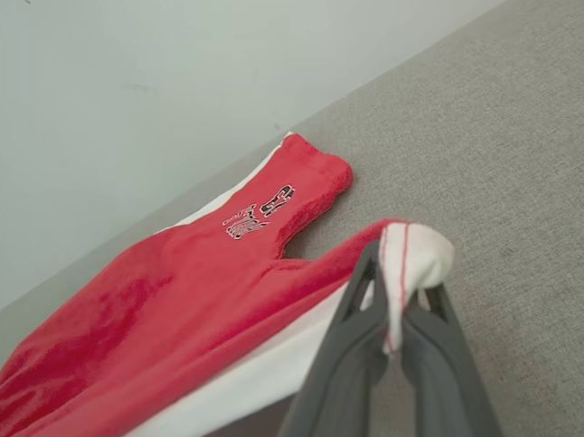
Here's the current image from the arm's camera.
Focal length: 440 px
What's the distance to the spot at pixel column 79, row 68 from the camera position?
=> 69.0 cm
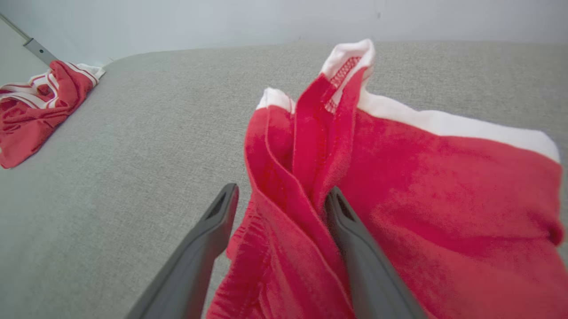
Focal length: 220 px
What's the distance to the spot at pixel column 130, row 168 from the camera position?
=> 20.9 cm
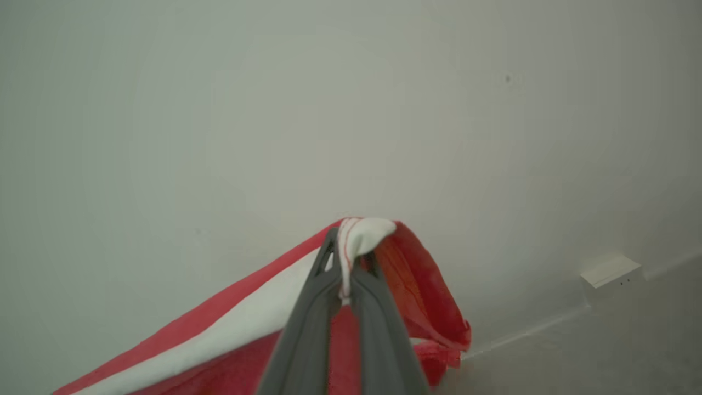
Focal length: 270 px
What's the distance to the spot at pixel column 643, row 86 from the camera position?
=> 30.3 cm
